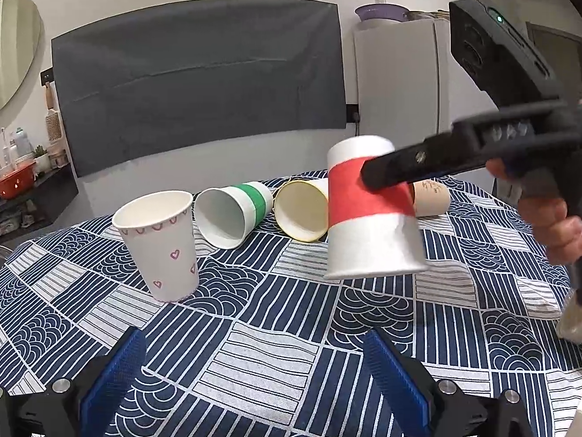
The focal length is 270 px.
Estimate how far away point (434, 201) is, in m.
0.312
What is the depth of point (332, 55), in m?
0.874
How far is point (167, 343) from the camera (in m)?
0.206
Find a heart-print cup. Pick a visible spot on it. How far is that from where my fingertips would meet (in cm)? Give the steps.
Where the fingertips would meet: at (252, 324), depth ≈ 13.1 cm
Heart-print cup: at (157, 235), depth ≈ 20.2 cm
Forward = object depth − fingertip depth = 20.2 − 13.1 = 7.1 cm
Right of the fingertips ≈ -7.4 cm
Down from the fingertips ≈ -4.9 cm
Straight-line distance = √(forward² + right² + down²) = √(7.1² + (-7.4)² + (-4.9)²) = 11.4 cm
